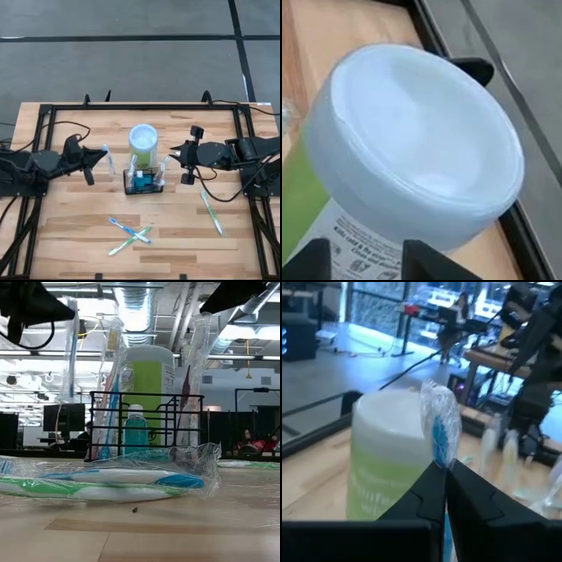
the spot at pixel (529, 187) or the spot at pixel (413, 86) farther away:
spot at pixel (529, 187)
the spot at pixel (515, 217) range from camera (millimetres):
524
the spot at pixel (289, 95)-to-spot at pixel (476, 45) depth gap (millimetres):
2245
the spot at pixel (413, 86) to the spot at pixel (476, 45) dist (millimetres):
2562
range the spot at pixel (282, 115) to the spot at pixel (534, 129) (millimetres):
2332
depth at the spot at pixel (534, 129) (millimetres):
2486
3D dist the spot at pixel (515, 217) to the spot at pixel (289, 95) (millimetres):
275
